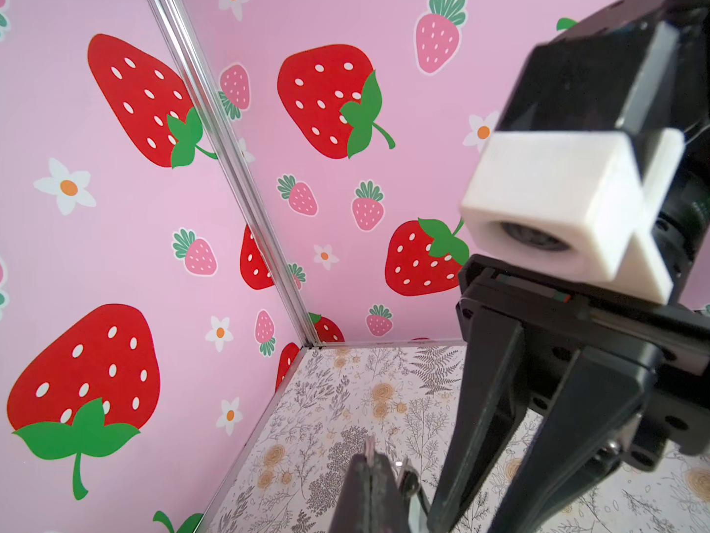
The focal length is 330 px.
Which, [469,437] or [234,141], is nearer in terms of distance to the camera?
[469,437]

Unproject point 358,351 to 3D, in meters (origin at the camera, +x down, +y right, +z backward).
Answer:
(0.185, 0.009, -0.754)

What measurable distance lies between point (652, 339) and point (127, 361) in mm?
580

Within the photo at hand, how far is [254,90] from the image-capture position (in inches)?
24.57

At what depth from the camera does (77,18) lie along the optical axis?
0.48 m

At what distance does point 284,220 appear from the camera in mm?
740

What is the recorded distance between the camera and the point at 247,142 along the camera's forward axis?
2.224 ft

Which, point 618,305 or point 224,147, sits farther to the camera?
point 224,147

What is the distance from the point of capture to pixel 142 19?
568 mm

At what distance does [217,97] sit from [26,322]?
1.492 feet

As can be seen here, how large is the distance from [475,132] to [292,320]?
0.57 metres

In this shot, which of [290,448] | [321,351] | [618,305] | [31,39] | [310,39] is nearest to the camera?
[618,305]

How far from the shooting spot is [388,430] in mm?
557

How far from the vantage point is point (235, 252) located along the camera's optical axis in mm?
700

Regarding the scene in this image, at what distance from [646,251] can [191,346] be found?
2.061 ft

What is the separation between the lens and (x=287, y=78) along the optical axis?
0.59m

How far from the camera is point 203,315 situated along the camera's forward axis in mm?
611

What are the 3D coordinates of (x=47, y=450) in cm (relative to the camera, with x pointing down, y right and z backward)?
(20.1, -35.9, -39.4)

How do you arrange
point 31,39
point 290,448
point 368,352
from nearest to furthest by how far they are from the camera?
point 31,39 → point 290,448 → point 368,352

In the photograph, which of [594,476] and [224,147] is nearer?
[594,476]

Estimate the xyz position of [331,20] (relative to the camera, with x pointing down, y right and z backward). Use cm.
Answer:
(-35.2, -3.6, -52.8)

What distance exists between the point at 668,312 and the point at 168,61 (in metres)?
0.74

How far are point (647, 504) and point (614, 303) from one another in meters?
0.43
